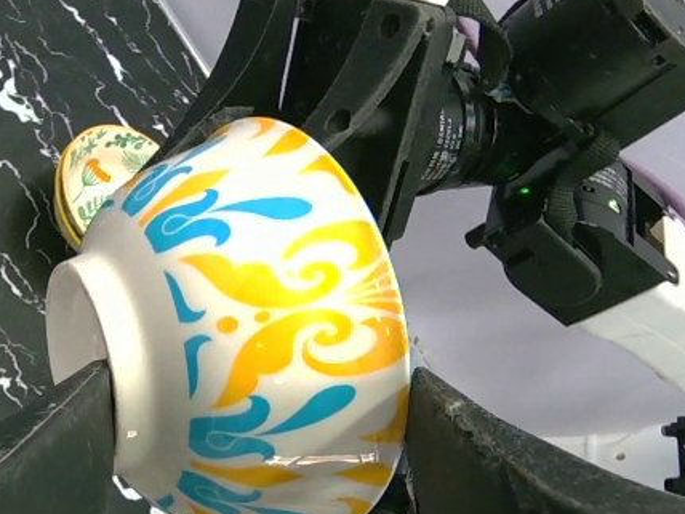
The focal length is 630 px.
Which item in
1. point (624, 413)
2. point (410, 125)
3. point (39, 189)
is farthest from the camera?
point (624, 413)

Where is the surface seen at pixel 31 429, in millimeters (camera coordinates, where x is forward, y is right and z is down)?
(91, -48, 27)

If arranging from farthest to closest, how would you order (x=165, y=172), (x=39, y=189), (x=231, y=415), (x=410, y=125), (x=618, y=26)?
(x=39, y=189), (x=618, y=26), (x=410, y=125), (x=165, y=172), (x=231, y=415)

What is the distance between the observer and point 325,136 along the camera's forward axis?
19.9 cm

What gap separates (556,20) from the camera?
0.252 metres

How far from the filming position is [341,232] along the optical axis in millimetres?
138

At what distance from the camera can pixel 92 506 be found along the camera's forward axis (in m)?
0.110

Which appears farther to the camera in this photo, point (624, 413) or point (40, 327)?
point (624, 413)

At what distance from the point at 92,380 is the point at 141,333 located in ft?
0.055

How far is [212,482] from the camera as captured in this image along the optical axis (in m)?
0.136

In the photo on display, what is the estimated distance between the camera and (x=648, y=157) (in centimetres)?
63.5

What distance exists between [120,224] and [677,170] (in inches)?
24.23

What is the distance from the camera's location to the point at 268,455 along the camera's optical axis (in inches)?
5.25

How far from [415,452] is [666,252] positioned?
0.805ft

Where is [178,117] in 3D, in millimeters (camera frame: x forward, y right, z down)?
(649, -171, -145)

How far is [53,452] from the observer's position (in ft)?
0.298

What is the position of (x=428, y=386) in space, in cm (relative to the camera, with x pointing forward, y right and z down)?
(12.7, 1.7, 2.6)

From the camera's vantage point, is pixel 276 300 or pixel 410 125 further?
pixel 410 125

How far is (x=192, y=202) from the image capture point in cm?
14.0

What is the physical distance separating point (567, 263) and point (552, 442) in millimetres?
660

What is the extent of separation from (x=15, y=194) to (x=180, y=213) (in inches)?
16.01

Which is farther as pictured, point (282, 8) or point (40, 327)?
point (40, 327)

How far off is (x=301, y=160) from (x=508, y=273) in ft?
0.611
